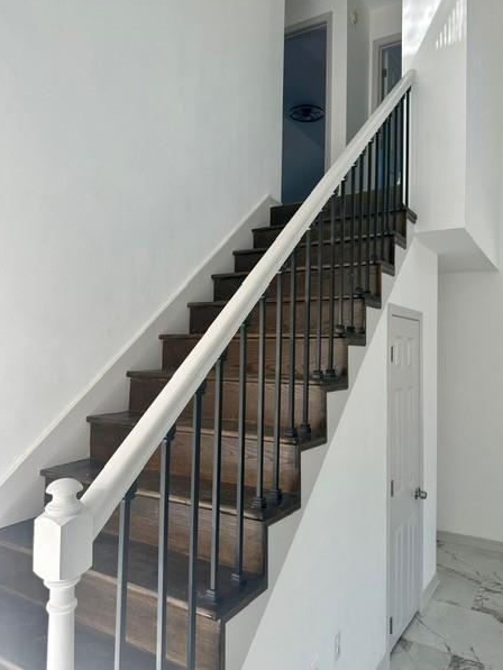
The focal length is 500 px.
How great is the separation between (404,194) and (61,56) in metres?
1.87

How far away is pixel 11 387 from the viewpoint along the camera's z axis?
1.94 m

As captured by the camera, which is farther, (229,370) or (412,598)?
(412,598)

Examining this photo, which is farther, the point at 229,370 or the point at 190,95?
the point at 190,95

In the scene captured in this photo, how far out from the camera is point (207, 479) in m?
1.89

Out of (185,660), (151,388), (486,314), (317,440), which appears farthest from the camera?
(486,314)

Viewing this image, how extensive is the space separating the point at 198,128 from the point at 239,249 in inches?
30.2

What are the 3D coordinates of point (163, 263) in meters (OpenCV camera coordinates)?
(-0.47, -0.39, 2.69)

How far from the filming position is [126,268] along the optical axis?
2.45 meters

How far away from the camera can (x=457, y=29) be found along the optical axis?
9.00ft

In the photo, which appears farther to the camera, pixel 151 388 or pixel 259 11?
pixel 259 11

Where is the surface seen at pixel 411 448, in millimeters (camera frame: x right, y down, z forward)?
(973, 690, 3039)

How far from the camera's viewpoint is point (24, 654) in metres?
1.46

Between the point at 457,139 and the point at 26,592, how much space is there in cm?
292

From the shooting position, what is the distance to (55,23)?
2.07 m

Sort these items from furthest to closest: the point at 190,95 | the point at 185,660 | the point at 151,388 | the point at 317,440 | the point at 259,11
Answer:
the point at 259,11
the point at 190,95
the point at 151,388
the point at 317,440
the point at 185,660

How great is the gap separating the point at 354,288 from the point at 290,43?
12.9 ft

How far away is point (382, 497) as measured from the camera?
2.54 meters

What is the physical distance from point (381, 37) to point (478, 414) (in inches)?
146

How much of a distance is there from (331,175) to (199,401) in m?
1.15

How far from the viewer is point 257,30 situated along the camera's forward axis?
3413mm

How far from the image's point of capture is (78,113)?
7.13 ft

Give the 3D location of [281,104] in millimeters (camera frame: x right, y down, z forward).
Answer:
(225, -1739, 3754)
